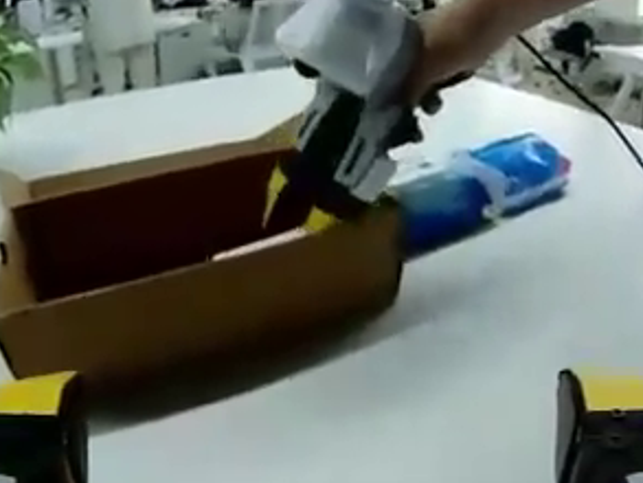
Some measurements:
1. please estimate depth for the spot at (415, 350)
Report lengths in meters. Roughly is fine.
0.33 meters
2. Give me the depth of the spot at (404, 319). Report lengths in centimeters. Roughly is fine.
36 centimeters
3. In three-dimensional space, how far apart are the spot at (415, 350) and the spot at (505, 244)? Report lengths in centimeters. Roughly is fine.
18 centimeters
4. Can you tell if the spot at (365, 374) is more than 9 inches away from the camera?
Yes
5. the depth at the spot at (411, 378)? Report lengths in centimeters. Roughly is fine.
31 centimeters
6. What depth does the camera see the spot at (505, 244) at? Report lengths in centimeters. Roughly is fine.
44 centimeters
